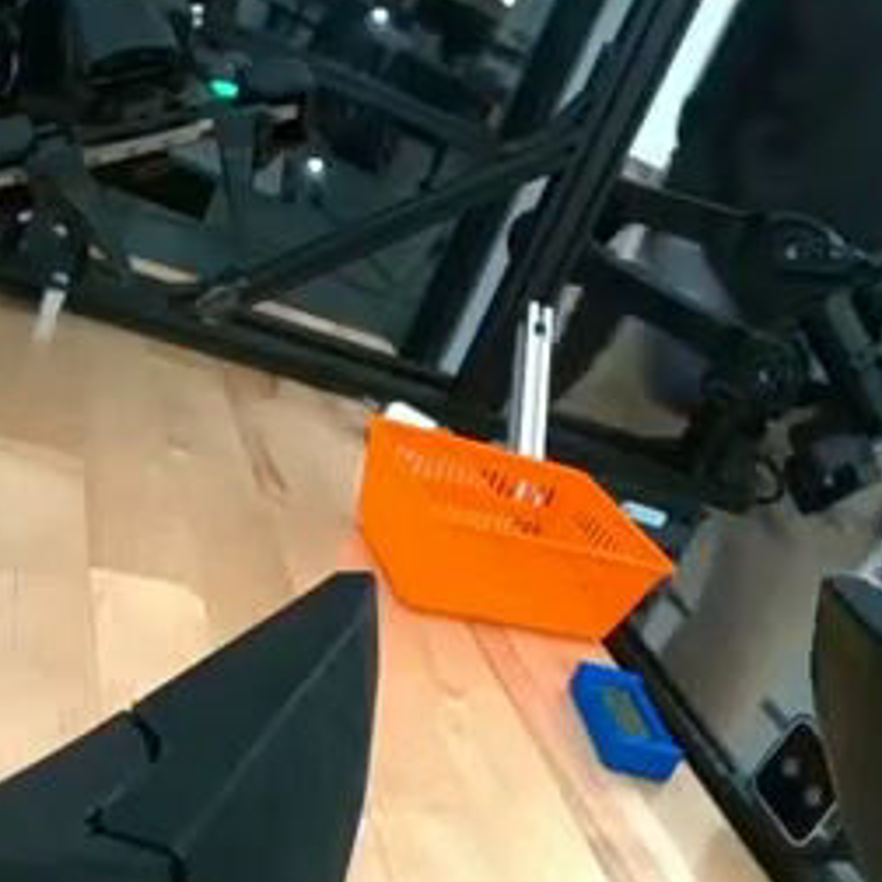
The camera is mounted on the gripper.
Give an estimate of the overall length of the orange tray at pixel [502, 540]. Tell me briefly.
Around 16.8 cm, longest side.

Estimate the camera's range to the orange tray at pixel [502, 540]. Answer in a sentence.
It's roughly 56.2 cm from the lens.

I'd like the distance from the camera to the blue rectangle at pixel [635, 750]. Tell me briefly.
Somewhere near 51.0 cm.

